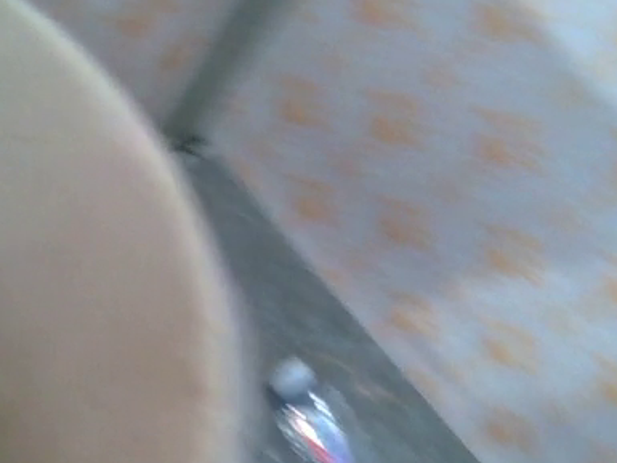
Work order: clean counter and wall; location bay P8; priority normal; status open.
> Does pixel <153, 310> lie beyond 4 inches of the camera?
Yes.
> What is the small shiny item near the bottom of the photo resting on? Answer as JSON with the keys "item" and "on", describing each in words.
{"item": "small shiny item", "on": "grey surface"}
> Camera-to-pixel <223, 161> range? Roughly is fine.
25 inches.
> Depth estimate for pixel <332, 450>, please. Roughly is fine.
18 inches.
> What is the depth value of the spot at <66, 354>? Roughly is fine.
10 inches.
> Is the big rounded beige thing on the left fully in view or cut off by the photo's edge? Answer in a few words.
Cut off by the edge
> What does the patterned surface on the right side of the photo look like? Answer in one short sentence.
It is pale with rows of small orange motifs.
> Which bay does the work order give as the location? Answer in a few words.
Bay P8
